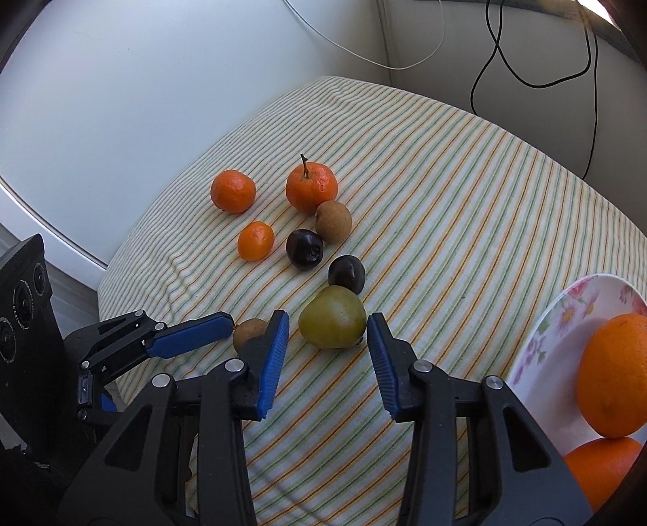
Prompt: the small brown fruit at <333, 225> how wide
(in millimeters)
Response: It's about 22 mm across.

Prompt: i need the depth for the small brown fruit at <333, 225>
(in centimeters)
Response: That's 15.3 cm.

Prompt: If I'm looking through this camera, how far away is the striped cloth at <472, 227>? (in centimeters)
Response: That's 14.3 cm.

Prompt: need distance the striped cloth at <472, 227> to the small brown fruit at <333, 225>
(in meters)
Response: 0.093 m

